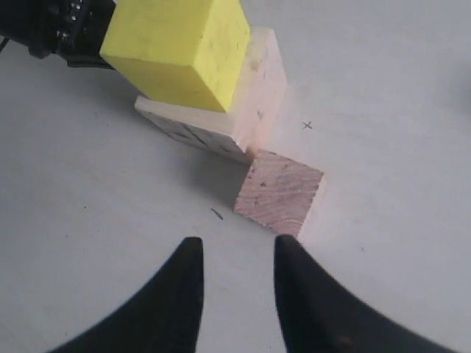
Someone behind the camera is looking at the small wood cube at pixel <280, 189>. Which way should they turn their head to see the bright yellow cube at pixel <179, 49>, right or left?
1: right
2: left
Answer: 2: left
Tap the bright yellow cube at pixel <179, 49> on its left side, camera view. Does the bright yellow cube at pixel <179, 49> end up closer or farther, relative to the small wood cube at pixel <280, 189>?
1: closer
2: farther
Answer: 1: closer
